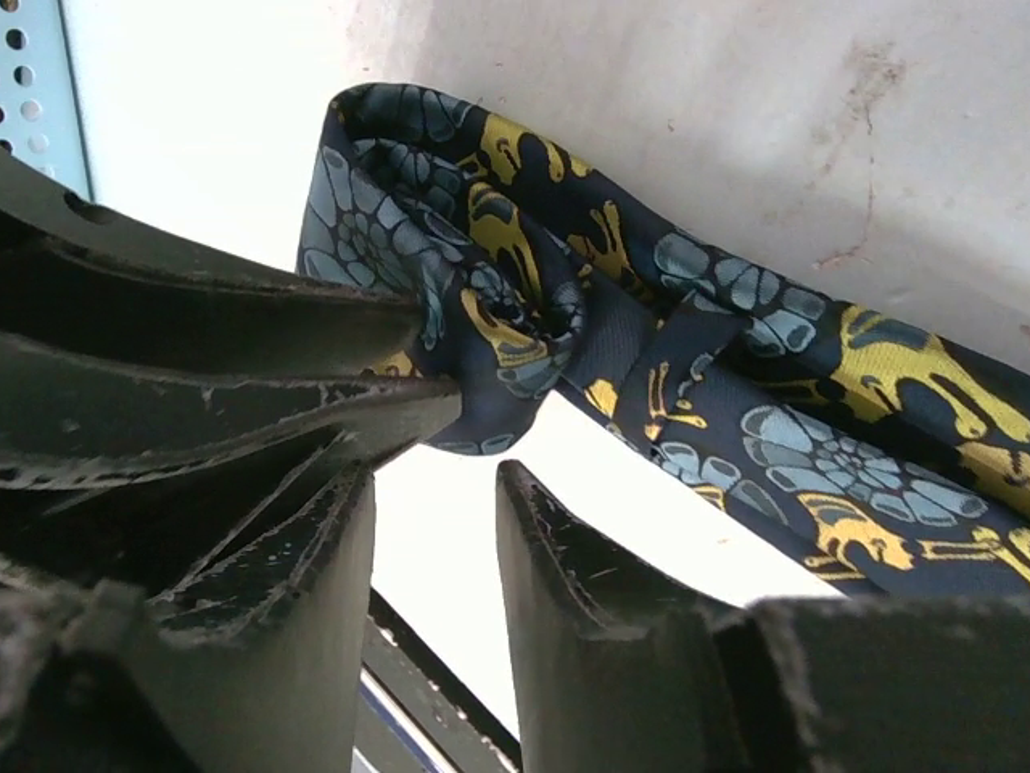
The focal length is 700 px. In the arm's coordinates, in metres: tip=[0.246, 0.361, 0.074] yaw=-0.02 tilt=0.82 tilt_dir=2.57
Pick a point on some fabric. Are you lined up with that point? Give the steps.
Fabric: at (905, 462)
Spot straight below the gripper: (516, 417)
Gap right in the image ≈ 0.077 m
Gap up in the image ≈ 0.009 m, ignoring height (the point only appears below the landing spot because of the viewpoint)
Image right, in the arm's axes = (cos(yaw), sin(yaw)) = (cos(-0.02), sin(-0.02)) = (1.000, -0.020)
Image up, in the arm's axes = (-sin(yaw), cos(yaw)) = (0.020, 1.000)
Move = gap right · image right + gap up · image up = 0.077 · (1.000, -0.020) + 0.009 · (0.020, 1.000) = (0.077, 0.007) m
Target = tip + move = (0.246, 0.361) + (0.077, 0.007) = (0.323, 0.368) m
Length of the move = √(0.077² + 0.007²) = 0.077 m
Lined up (within 0.02 m)? 0.077 ≥ 0.02, so no
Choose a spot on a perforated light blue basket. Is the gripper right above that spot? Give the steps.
Perforated light blue basket: at (0, 36)
Spot straight below the gripper: (516, 417)
Gap right in the image ≈ -0.270 m
Gap up in the image ≈ 0.084 m
Image right, in the arm's axes = (cos(yaw), sin(yaw)) = (cos(-0.02), sin(-0.02)) = (1.000, -0.020)
Image up, in the arm's axes = (-sin(yaw), cos(yaw)) = (0.020, 1.000)
Move = gap right · image right + gap up · image up = -0.270 · (1.000, -0.020) + 0.084 · (0.020, 1.000) = (-0.268, 0.089) m
Target = tip + move = (0.246, 0.361) + (-0.268, 0.089) = (-0.022, 0.450) m
Length of the move = √((-0.268)² + 0.089²) = 0.282 m
Lined up (within 0.02 m)? 0.282 ≥ 0.02, so no
